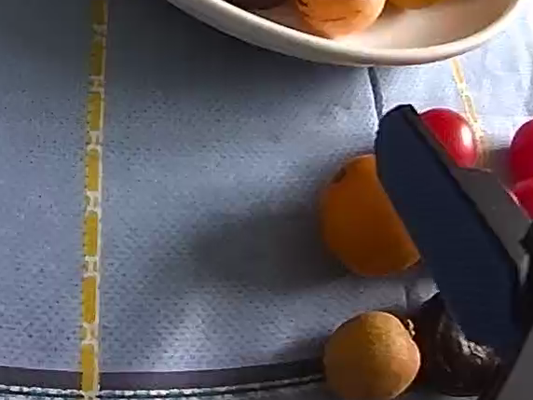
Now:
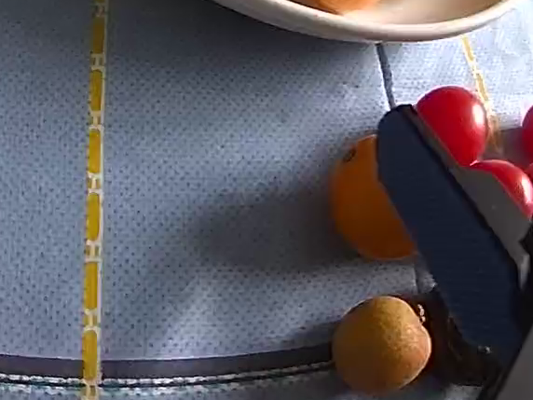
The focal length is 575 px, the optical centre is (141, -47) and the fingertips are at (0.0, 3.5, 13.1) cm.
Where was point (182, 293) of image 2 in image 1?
[176, 307]
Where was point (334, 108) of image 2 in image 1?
[325, 130]
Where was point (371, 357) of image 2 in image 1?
[362, 370]
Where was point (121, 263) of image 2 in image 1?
[117, 278]
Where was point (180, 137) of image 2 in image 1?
[174, 158]
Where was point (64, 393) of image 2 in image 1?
out of view
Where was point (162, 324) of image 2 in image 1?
[158, 337]
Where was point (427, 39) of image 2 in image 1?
[417, 63]
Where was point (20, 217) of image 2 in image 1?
[18, 234]
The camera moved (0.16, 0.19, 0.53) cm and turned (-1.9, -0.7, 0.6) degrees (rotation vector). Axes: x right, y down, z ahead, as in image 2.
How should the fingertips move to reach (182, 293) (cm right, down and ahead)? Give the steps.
In image 1: (176, 307)
Lens distortion: too large to triangulate
Depth ≈ 13.8 cm
Right of the camera ≈ 1.1 cm
Down from the camera ≈ 9.3 cm
Offset = (right, down, depth) - fingertips = (1.1, 9.3, 13.8) - (0.0, 3.5, 13.1) = (1.1, 5.8, 0.7) cm
Between the fingers? no
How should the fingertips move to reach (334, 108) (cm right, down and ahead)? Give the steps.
In image 1: (325, 130)
Lens distortion: too large to triangulate
Depth ≈ 18.7 cm
Right of the camera ≈ 6.7 cm
Down from the camera ≈ 5.4 cm
Offset = (right, down, depth) - fingertips = (6.7, 5.4, 18.7) - (0.0, 3.5, 13.1) = (6.7, 1.9, 5.6) cm
Between the fingers? no
